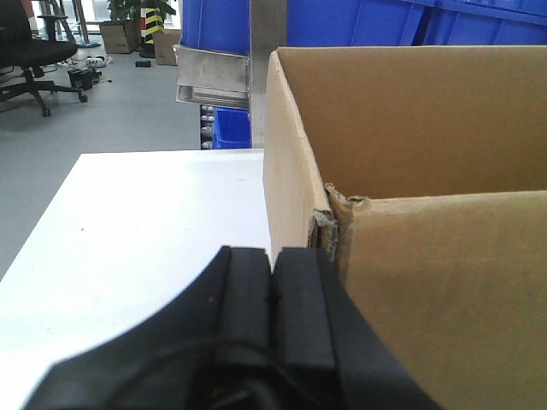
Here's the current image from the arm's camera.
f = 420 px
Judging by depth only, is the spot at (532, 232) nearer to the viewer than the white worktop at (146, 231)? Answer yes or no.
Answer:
Yes
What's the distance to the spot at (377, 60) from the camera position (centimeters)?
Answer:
39 cm
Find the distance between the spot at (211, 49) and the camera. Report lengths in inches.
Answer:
30 in
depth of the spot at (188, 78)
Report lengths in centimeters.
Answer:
79 cm
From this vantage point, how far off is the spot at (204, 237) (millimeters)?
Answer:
585 mm
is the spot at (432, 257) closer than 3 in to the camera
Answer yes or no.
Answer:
No
